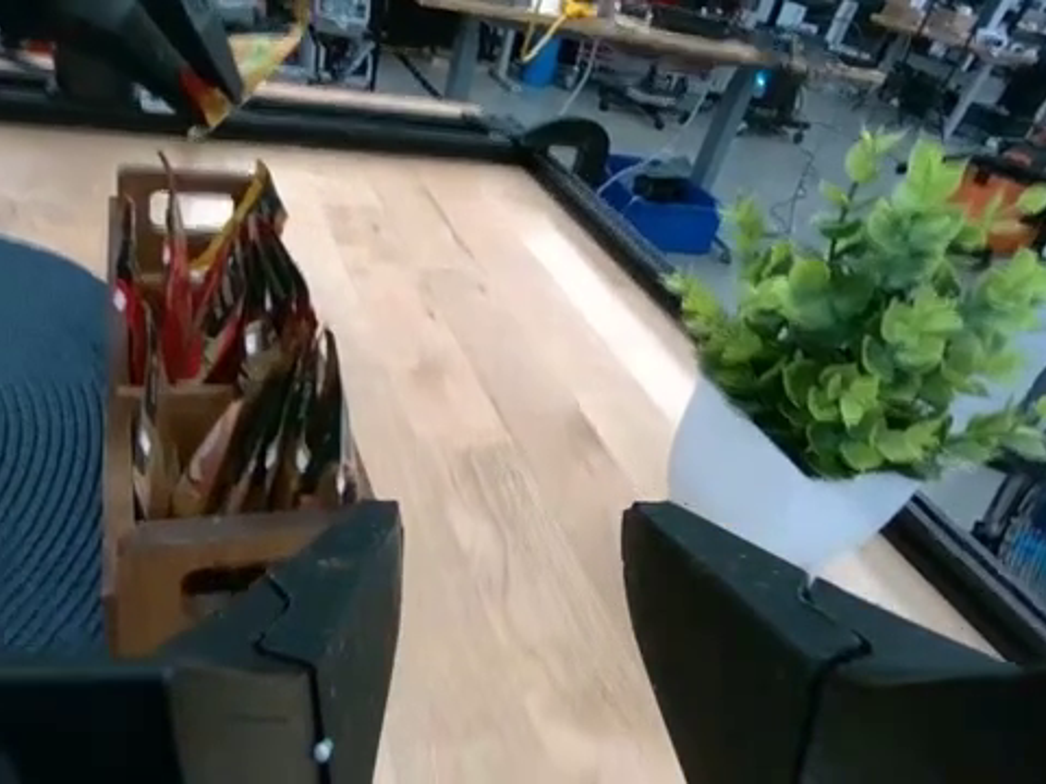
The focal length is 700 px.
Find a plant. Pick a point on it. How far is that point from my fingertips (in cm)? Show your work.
Where the fingertips would meet: at (513, 514), depth ≈ 10.9 cm
Plant: at (868, 329), depth ≈ 21.5 cm
Forward = object depth - fingertip depth = 21.5 - 10.9 = 10.6 cm
Right of the fingertips ≈ 12.1 cm
Down from the fingertips ≈ -3.9 cm
Straight-line distance = sqrt(forward^2 + right^2 + down^2) = sqrt(10.6^2 + 12.1^2 + (-3.9)^2) = 16.6 cm
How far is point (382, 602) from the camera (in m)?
0.084
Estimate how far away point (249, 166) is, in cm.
53.5
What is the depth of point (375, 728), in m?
0.086
